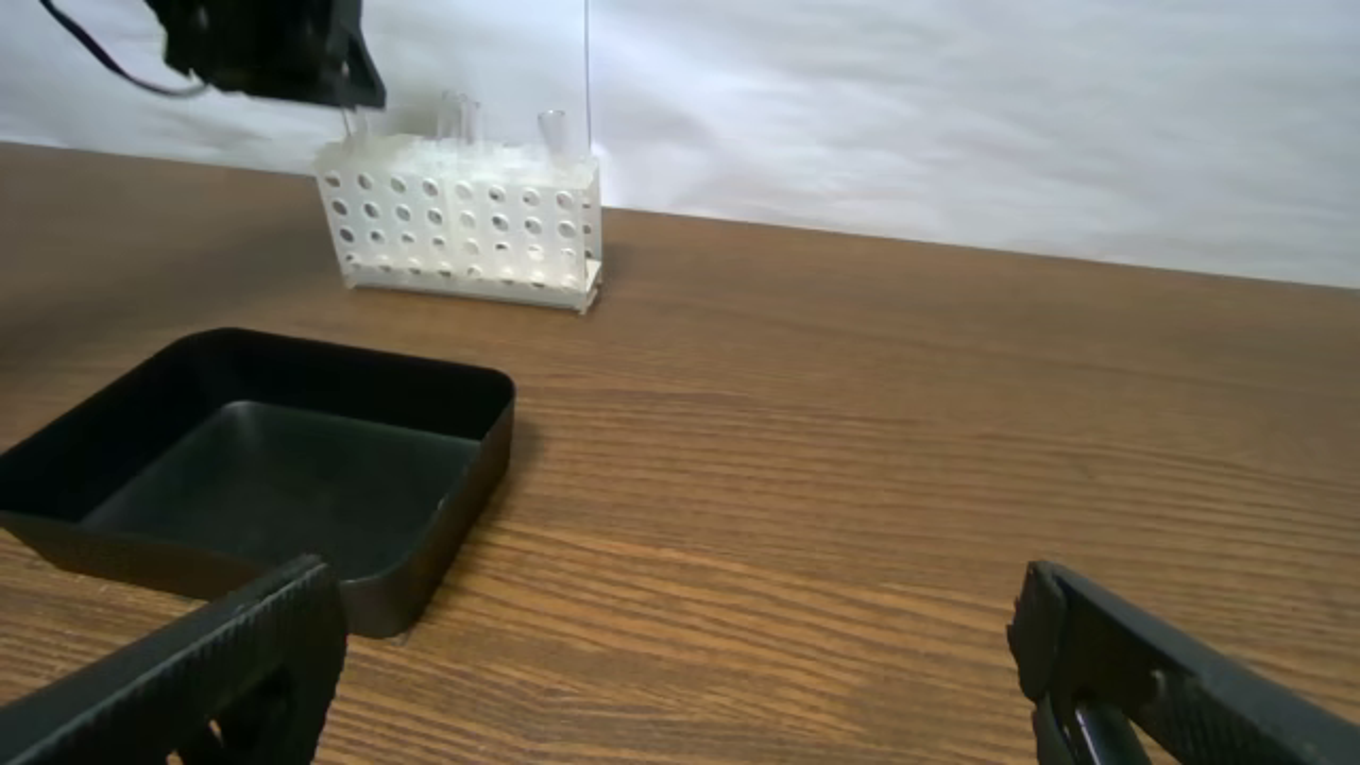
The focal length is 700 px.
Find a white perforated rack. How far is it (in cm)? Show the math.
Position in the image: (464, 215)
Edge pixels: (328, 215), (599, 227)
Apparent span = sqrt((599 - 328)^2 + (227 - 215)^2) = 271 px
Actual span ≈ 17.4 cm
Depth = focal length * actual span / apparent span = 700 * 17.4 / 271 = 44.9 cm
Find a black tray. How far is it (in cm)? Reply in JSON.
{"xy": [270, 447], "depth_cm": 34.9}
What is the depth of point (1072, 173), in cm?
54.2
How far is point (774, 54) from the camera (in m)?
0.533
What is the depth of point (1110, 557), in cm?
31.4
